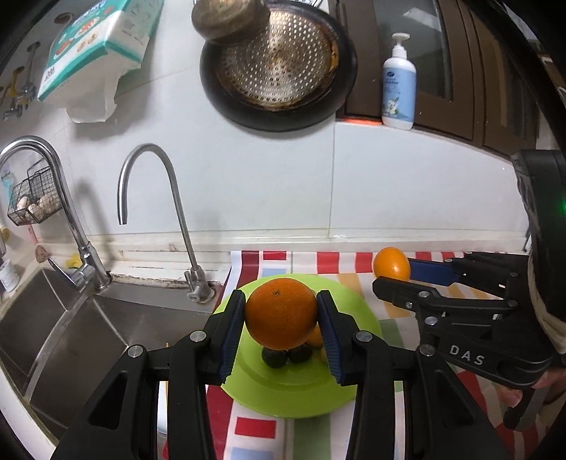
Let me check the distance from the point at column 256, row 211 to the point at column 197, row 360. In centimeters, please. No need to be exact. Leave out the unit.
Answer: 32
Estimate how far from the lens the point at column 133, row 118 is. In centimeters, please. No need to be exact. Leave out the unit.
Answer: 28
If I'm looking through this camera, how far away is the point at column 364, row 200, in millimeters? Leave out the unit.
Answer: 355
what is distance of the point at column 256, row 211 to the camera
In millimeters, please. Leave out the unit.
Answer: 374
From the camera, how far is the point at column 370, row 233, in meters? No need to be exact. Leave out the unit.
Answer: 0.39
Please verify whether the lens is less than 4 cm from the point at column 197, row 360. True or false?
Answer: False.
